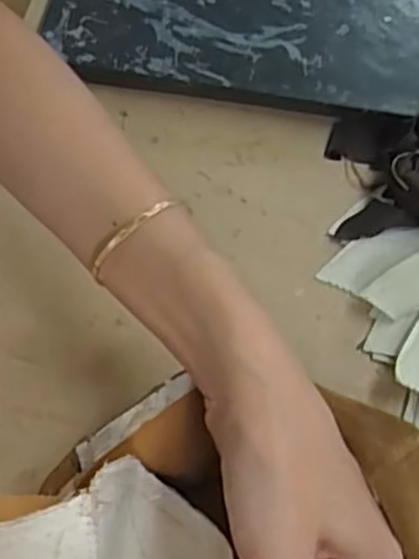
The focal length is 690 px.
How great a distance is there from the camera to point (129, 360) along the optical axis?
367 mm

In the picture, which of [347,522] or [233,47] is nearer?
[347,522]

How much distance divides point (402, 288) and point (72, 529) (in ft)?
0.726

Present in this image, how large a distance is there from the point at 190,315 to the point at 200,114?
195 millimetres

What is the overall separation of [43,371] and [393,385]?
0.594ft

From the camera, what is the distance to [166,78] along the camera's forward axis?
412 mm

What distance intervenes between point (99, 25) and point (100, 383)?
0.220 metres

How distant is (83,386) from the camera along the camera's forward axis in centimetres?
36.1

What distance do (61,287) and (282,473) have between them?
0.183 m

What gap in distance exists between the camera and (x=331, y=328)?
0.385 meters

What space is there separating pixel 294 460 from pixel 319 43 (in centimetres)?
27.6

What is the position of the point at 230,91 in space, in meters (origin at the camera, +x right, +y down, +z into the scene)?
(0.012, -0.113, 0.414)

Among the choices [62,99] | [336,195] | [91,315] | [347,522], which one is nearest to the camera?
[347,522]

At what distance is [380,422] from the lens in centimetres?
30.1

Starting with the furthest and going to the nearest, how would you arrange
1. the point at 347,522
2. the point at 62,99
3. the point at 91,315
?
the point at 91,315, the point at 62,99, the point at 347,522

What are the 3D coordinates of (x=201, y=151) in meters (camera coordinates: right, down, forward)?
(-0.006, -0.078, 0.417)

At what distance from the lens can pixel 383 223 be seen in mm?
397

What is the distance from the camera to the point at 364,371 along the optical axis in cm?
37.5

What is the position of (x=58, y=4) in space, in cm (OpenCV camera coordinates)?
(-9.6, -17.5, 42.6)

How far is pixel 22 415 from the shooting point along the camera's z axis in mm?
349

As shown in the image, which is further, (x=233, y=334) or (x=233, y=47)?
(x=233, y=47)

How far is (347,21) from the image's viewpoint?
0.435 metres
